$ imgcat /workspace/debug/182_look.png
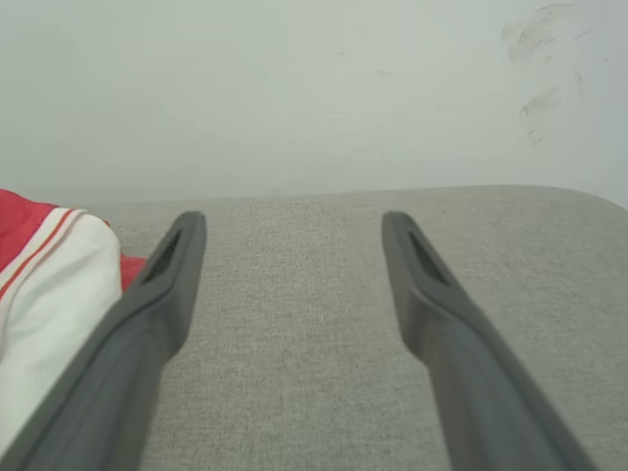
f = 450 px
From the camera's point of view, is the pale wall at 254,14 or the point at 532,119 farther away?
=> The point at 532,119.
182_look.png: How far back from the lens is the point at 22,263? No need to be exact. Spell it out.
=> Twenty-one centimetres.
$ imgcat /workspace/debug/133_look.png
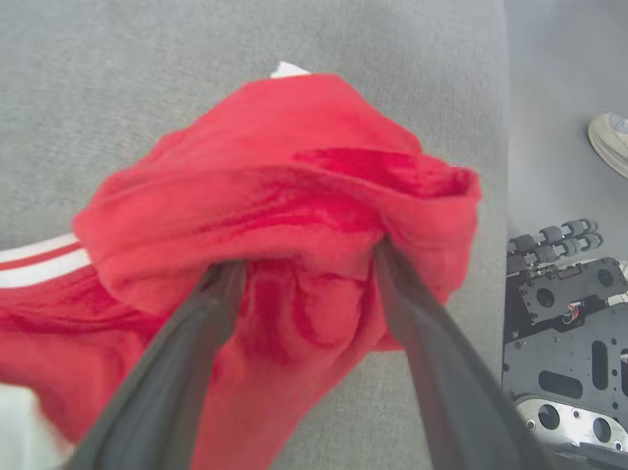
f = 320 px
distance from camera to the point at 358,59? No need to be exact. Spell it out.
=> Twenty-three centimetres.
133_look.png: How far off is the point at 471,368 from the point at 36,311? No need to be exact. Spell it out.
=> Seventeen centimetres.
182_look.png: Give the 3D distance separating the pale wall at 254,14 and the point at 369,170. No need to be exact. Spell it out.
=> Twenty-six centimetres.
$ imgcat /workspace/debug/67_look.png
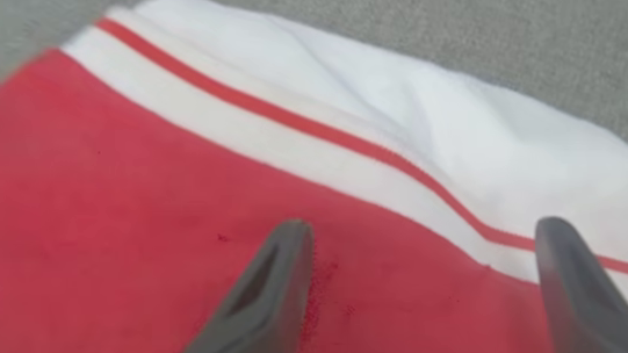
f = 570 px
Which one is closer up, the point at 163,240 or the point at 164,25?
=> The point at 163,240.
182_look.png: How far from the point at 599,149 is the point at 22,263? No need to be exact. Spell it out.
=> Seventy-two centimetres.
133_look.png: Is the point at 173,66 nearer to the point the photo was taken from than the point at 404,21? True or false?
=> True.
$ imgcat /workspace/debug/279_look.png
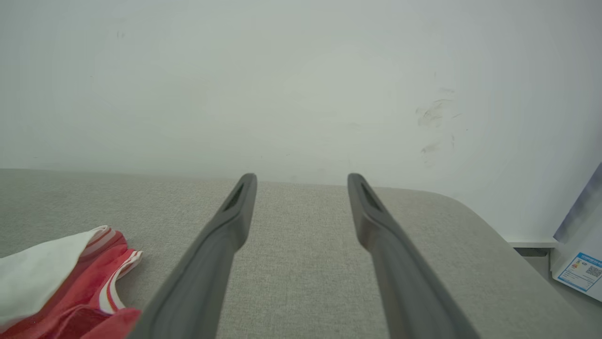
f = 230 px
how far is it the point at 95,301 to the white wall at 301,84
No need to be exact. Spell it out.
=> Fifty centimetres.
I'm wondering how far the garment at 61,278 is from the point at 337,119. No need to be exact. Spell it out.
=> Fifty-four centimetres.
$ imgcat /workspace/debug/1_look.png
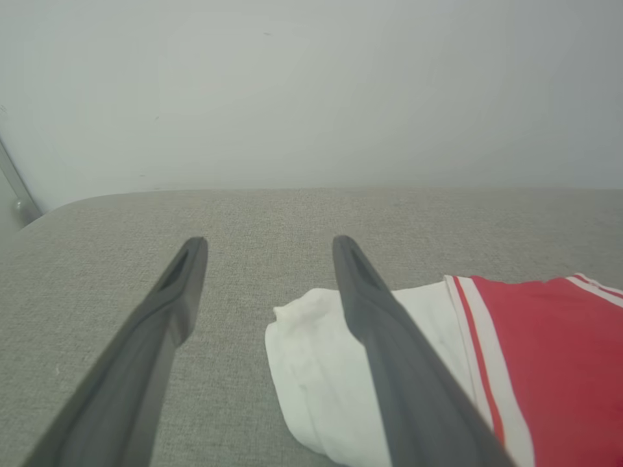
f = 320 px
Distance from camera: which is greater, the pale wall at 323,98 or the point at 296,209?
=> The pale wall at 323,98.
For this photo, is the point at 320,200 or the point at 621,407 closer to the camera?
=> The point at 621,407.
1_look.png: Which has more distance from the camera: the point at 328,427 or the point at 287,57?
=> The point at 287,57.
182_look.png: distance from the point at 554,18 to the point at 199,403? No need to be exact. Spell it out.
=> Fifty-nine centimetres.
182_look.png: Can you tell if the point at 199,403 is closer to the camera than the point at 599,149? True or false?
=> True.
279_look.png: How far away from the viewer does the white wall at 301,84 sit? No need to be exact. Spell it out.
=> Fifty-four centimetres.
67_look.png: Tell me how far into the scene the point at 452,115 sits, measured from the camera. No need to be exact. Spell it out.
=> Fourteen centimetres.
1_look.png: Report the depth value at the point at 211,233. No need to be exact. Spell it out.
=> Thirty-one centimetres.
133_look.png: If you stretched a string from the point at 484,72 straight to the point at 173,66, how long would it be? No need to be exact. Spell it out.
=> Twenty-three centimetres.
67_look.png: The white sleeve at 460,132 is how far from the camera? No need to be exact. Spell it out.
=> Fourteen centimetres.
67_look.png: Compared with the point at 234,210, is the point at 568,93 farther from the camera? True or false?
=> True.
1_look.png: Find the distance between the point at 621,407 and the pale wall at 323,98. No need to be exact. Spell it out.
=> Forty-nine centimetres.
